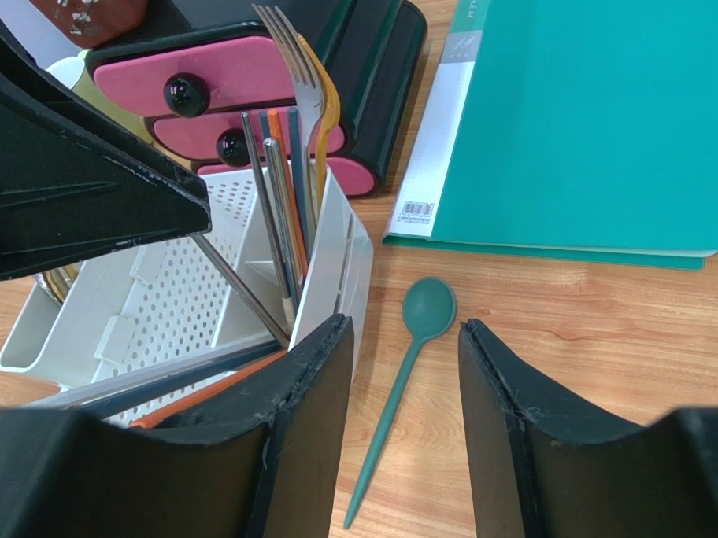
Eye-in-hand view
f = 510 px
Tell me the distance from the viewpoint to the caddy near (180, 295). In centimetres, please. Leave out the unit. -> 40.4
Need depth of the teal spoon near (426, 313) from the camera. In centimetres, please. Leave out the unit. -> 36.8
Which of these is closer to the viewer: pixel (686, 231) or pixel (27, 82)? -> pixel (27, 82)
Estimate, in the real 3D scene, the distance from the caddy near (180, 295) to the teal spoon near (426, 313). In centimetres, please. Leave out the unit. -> 19.0
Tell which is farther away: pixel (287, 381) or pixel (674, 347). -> pixel (674, 347)
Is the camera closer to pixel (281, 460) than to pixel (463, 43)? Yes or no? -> yes
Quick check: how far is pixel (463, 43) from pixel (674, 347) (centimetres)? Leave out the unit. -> 33.5
